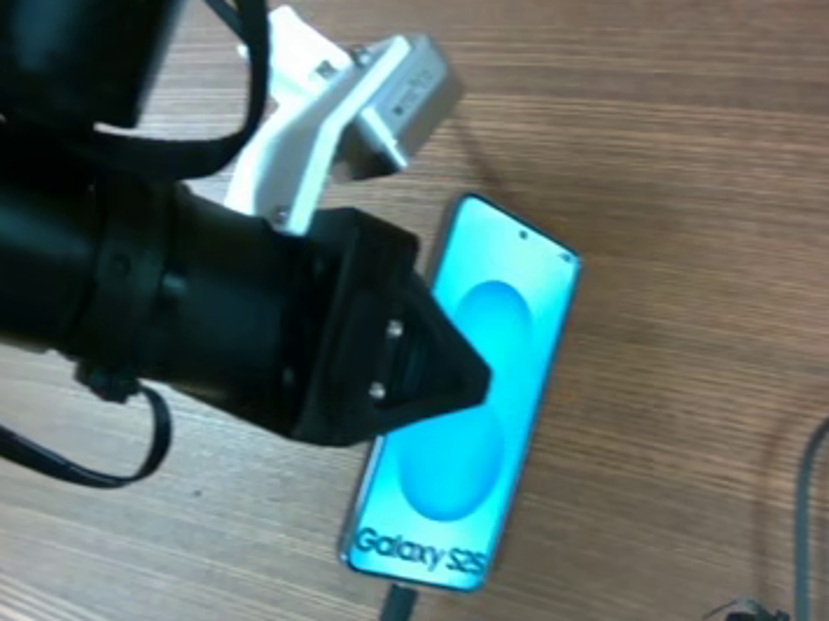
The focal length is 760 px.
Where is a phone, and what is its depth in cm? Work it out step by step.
Pixel: (426, 524)
Opposite edges: (407, 579), (525, 225)
Span in the image = √((525 − 407)² + (579 − 225)²) = 373 px
Actual span ≈ 14.3 cm
Distance from the camera = focal length × actual span / span in the image = 760 × 14.3 / 373 = 29.1 cm
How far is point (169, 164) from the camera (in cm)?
20.1
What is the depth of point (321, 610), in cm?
33.6
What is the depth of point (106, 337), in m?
0.195
